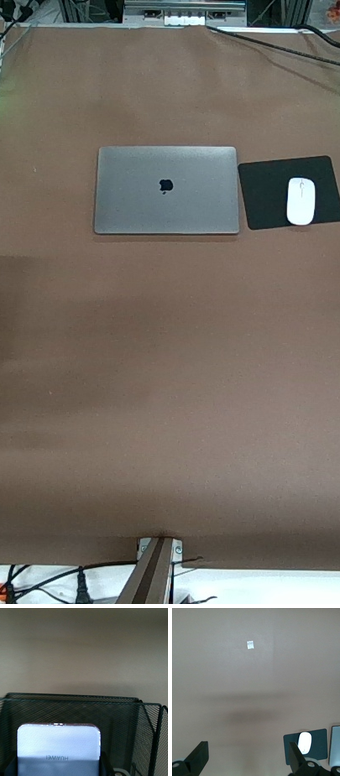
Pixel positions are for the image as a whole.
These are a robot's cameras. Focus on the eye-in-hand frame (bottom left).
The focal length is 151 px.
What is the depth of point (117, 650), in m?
0.27
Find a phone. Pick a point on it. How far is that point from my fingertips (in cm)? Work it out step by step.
Where the fingertips would meet: pixel (60, 756), depth ≈ 16.4 cm
Phone: pixel (58, 744), depth ≈ 13.4 cm
Forward = object depth - fingertip depth = 13.4 - 16.4 = -3.0 cm
Right of the fingertips ≈ 0.0 cm
Down from the fingertips ≈ -2.2 cm
Total distance = sqrt(forward^2 + right^2 + down^2) = sqrt((-3.0)^2 + 0.0^2 + (-2.2)^2) = 3.7 cm
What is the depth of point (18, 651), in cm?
25.2
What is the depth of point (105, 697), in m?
0.28
